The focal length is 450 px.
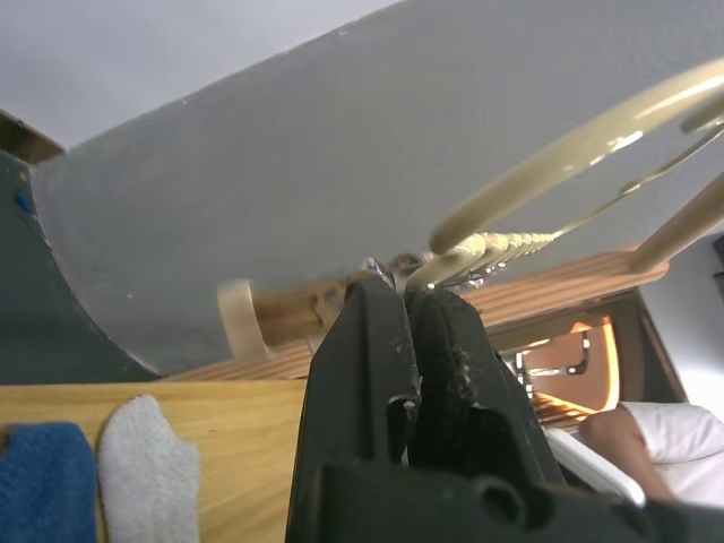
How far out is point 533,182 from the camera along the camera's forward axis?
7.3cm

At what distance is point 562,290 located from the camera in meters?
0.473

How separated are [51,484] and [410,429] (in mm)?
274

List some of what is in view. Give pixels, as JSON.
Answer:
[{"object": "clip", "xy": [385, 268]}]

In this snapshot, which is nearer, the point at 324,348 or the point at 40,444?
the point at 324,348

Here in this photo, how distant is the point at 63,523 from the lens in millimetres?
243

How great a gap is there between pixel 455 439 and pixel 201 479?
33.4cm

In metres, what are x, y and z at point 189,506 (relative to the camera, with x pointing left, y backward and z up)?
(0.122, -0.316, -0.168)

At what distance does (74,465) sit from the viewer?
10.30 inches

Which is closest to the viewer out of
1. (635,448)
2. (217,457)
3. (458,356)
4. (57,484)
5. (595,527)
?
(595,527)

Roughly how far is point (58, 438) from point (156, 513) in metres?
0.081

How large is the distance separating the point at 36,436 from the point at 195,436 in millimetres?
119

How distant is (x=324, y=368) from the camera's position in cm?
6.9

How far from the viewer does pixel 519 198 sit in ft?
0.247

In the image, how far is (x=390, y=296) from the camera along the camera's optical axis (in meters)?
0.079

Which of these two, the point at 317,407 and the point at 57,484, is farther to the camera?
the point at 57,484

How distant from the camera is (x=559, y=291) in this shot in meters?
0.474

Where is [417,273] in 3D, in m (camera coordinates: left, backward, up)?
(-0.012, -0.090, 0.000)
